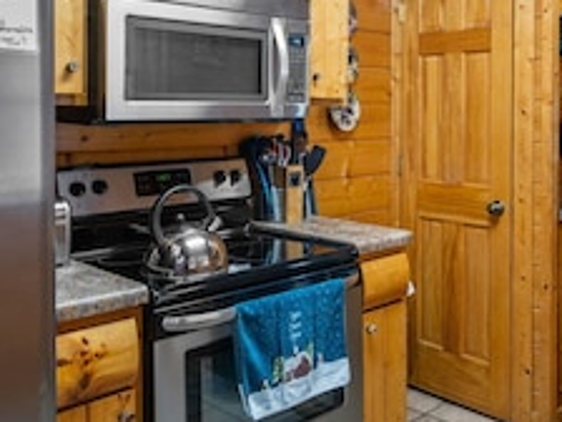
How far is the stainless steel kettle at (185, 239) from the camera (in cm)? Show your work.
Opposite edges: (186, 184), (186, 280)
Real size ~ 26.8 cm
Size in the image = 280 - 184 = 96 px
Focal length ~ 690 px
Depth = focal length * real size / size in the image = 690 * 26.8 / 96 = 192.6 cm
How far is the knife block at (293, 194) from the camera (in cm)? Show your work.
Opposite edges: (288, 164), (296, 225)
Real size ~ 25.3 cm
Size in the image = sqrt((296 - 288)**2 + (225 - 164)**2) = 62 px
Depth = focal length * real size / size in the image = 690 * 25.3 / 62 = 281.6 cm
